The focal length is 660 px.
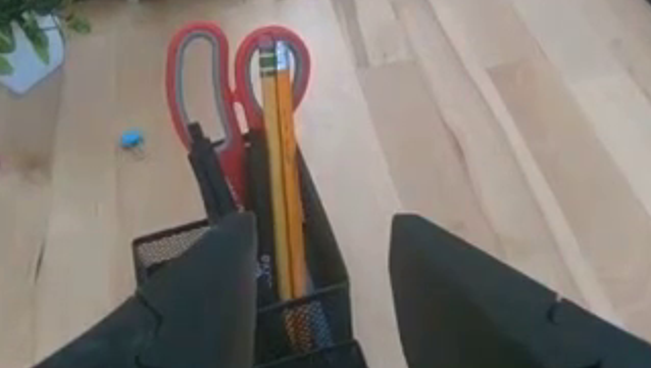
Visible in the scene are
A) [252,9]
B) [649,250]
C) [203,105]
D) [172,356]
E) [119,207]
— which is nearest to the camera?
[172,356]

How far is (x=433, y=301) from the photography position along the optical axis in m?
0.088

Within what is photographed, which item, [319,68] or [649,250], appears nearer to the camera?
[649,250]

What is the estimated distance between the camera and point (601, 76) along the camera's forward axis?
492 mm

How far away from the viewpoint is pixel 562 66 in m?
0.501

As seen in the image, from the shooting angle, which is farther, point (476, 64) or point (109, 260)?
point (476, 64)

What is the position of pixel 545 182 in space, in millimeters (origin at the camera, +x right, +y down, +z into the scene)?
(139, -1, 439)

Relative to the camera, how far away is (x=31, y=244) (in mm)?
436

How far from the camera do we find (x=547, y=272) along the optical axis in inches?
15.74

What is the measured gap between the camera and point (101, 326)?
67 millimetres

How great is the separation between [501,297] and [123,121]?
46.4 cm

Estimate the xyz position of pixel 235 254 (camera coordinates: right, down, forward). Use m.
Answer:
(-0.012, 0.009, 0.087)

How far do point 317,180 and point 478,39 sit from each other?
0.182m

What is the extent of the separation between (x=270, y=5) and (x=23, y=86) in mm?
221

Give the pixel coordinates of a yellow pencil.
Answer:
(276, 174)

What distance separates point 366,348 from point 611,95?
0.836 feet

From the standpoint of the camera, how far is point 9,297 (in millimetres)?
411

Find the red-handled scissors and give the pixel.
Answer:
(247,109)

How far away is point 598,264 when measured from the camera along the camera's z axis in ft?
1.313
